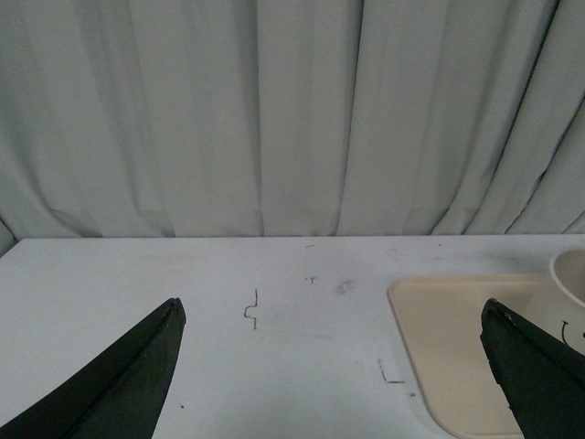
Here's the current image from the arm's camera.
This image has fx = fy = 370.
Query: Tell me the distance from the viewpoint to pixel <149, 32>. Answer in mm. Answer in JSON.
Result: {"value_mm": 400}
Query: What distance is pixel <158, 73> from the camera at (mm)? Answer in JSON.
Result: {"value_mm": 425}
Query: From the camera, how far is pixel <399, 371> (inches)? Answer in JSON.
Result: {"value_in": 14.9}
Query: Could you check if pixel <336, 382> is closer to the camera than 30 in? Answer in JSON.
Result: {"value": true}
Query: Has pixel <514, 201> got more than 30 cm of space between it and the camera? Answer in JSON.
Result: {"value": true}
